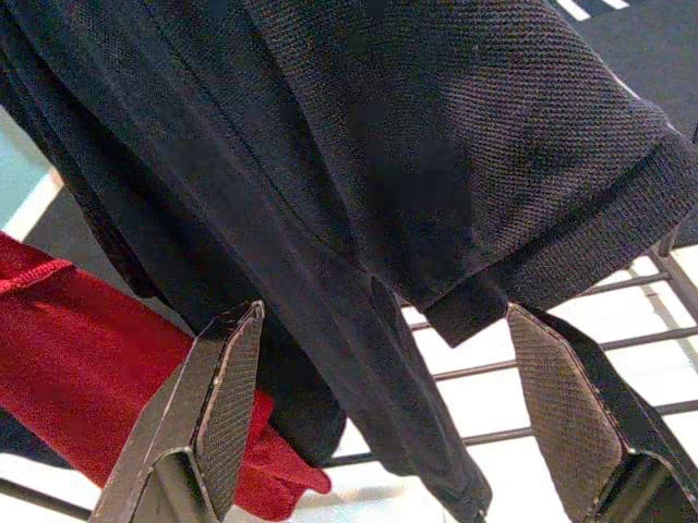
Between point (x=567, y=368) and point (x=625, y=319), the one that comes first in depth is point (x=567, y=368).
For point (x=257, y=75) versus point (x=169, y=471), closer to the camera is point (x=169, y=471).
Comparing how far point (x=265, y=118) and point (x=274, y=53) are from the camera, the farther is point (x=265, y=118).
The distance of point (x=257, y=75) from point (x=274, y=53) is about 1.4 cm.
